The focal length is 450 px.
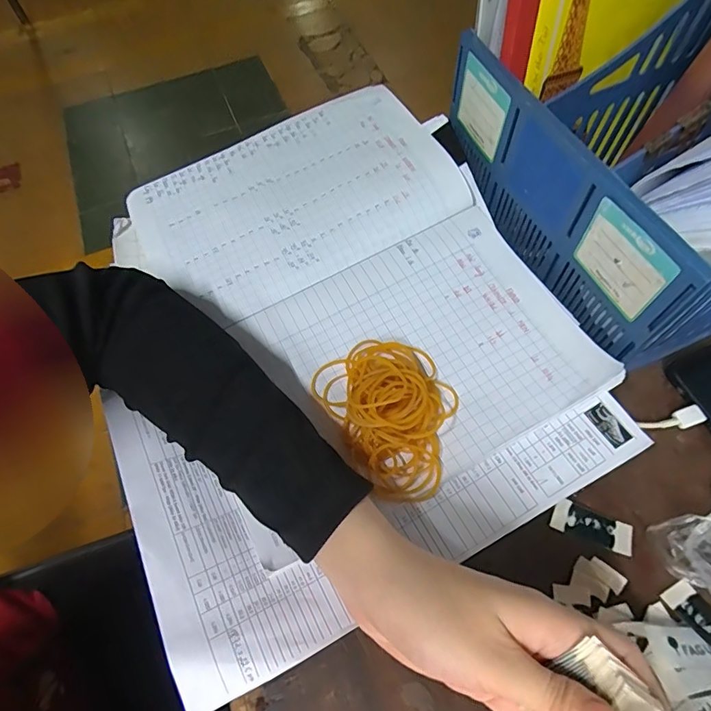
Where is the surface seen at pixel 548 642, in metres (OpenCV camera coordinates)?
(0.086, 0.128, 0.202)

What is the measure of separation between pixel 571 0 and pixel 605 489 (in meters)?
0.312

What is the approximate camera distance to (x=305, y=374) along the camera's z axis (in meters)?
0.312

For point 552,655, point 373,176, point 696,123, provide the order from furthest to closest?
point 373,176 → point 696,123 → point 552,655

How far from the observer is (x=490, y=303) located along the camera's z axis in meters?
0.323

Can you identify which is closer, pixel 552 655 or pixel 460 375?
pixel 552 655

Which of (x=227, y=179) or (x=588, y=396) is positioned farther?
(x=227, y=179)

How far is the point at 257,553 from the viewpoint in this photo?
0.263m

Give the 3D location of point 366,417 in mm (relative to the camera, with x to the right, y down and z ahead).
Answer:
(7, 38, 277)

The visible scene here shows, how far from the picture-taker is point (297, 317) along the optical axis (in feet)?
1.084

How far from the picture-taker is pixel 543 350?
30.3 centimetres

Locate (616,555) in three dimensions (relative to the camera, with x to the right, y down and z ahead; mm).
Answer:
(157, 120, 273)

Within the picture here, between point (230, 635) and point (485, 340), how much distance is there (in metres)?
0.232

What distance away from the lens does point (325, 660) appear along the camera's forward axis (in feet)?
0.858

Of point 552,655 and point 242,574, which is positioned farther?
point 242,574

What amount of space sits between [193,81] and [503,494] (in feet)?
4.683

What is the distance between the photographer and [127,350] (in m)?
0.276

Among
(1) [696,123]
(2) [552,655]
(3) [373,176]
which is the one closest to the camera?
(2) [552,655]

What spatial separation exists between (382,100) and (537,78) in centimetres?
12.9

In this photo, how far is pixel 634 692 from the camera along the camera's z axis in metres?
0.187

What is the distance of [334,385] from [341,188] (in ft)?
0.523

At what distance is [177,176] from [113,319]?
175mm

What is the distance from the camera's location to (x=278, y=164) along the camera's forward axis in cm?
37.6
